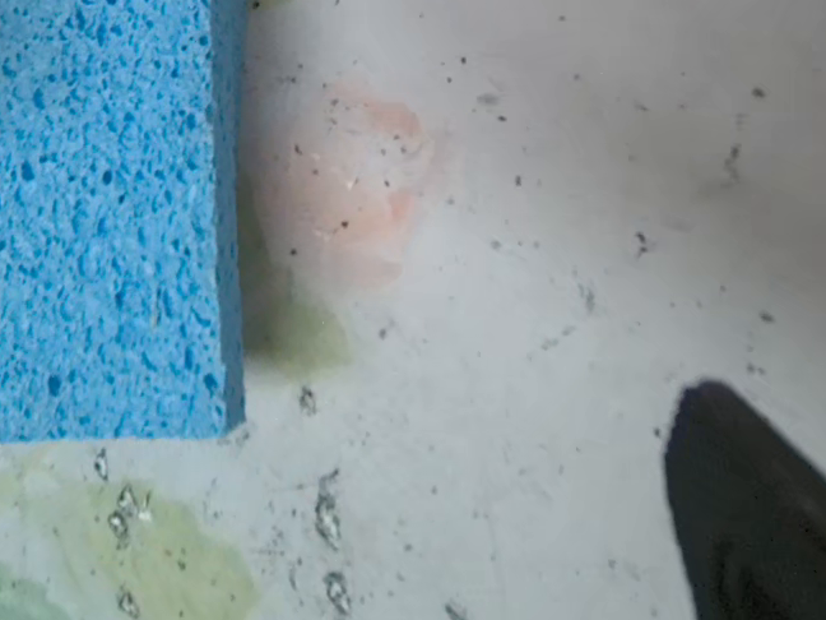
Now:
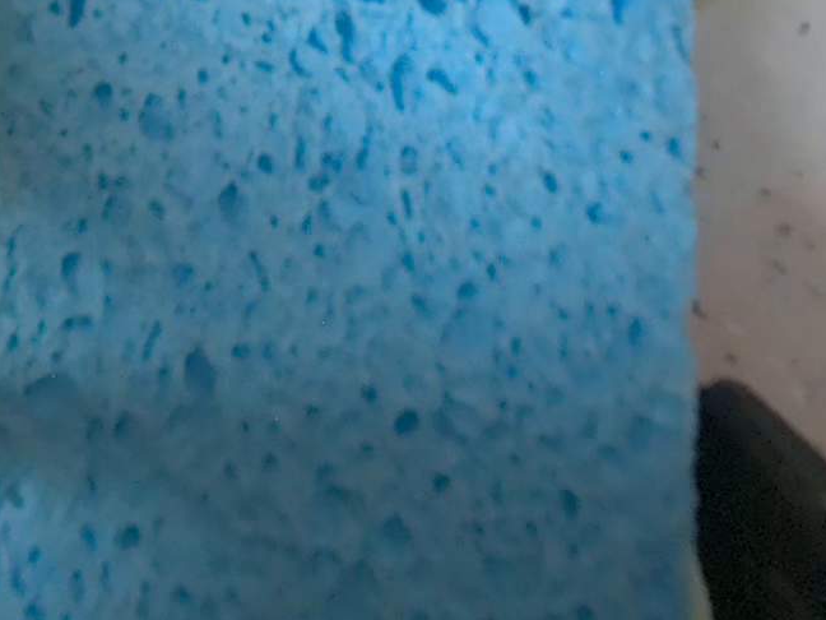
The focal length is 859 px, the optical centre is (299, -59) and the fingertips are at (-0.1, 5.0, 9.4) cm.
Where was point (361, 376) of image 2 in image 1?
[89, 161]
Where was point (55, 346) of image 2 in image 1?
out of view
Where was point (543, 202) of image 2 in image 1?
[155, 73]
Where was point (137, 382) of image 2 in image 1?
[3, 180]
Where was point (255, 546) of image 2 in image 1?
[50, 242]
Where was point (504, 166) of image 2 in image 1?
[140, 61]
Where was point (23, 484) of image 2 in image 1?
out of view
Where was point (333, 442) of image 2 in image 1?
[79, 191]
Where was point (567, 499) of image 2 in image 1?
[168, 197]
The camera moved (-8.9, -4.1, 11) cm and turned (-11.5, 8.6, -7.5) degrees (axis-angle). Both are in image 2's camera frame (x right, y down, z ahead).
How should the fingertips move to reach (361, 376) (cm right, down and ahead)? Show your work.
Same point in image 1: (89, 161)
Lens distortion: small
Without the rotation = (89, 161) rotated by (11.5, -8.6, 7.5) degrees = (-63, -48)
Shift in x = -63 − 361 = -424 px
Pixels from centre = -63 − 299 = -362 px
Depth = (focal length × move right − pixels from centre × move ahead) / shift = (859 × (-8.9) − (-362) × 11) / (-424) = (-7645.1 − (-3982)) / (-424) = -3663.1 / (-424) = 8.6 cm
Right of the camera ≈ 0.6 cm
Down from the camera ≈ 4.1 cm
From the fingertips = (right, down, depth) − fingertips = (0.6, 4.1, 8.6) − (-0.1, 5.0, 9.4) = (0.7, -0.9, -0.8) cm
Between the fingers? maybe
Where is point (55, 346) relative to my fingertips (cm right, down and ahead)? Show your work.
Same point in image 1: out of view, so can't triangulate
Depth by eye ≈ 9.0 cm
Right of the camera ≈ -2.5 cm
Down from the camera ≈ 3.9 cm
From the fingertips = (right, down, depth) − fingertips = (-2.5, 3.9, 9.0) − (-0.1, 5.0, 9.4) = (-2.4, -1.1, -0.4) cm
Between the fingers? maybe
